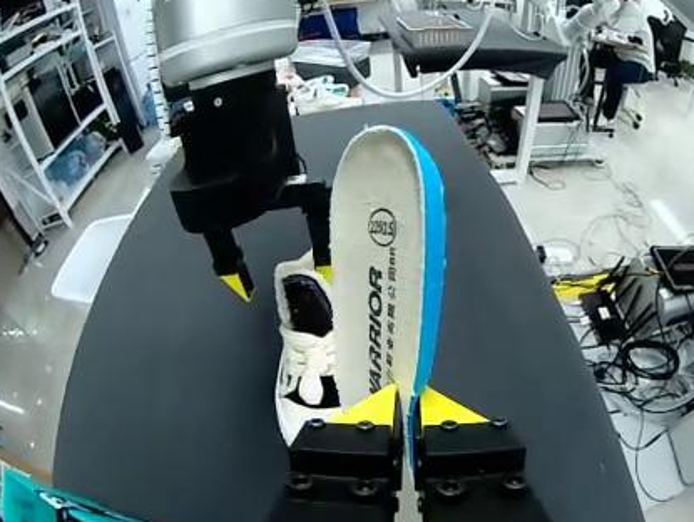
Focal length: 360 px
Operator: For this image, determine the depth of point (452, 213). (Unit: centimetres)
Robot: 48.3 cm.
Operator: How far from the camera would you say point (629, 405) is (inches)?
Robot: 29.7 in.
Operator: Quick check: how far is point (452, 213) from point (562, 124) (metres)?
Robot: 1.548 m.
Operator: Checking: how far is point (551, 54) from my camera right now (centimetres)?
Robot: 107.9 cm.
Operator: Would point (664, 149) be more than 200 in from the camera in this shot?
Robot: No.
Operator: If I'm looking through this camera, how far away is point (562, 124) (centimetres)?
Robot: 150.6 cm.
